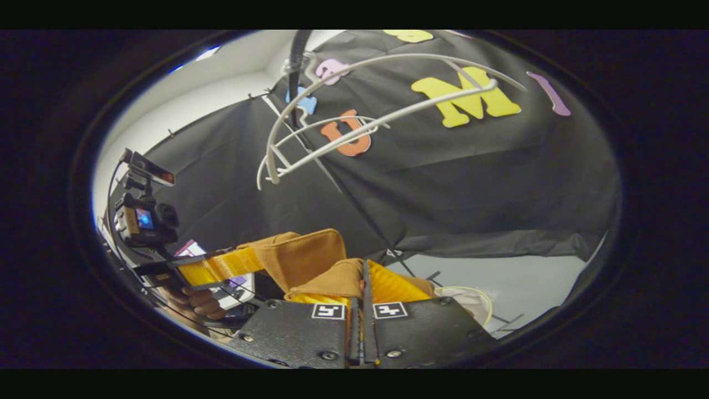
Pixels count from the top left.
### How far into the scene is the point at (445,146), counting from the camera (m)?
0.606 meters.

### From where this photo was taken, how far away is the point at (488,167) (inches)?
20.0 inches.

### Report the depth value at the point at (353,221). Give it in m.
1.015 meters.

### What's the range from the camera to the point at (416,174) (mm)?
791 millimeters.

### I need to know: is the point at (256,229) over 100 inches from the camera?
No.

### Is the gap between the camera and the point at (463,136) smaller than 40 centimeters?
No.

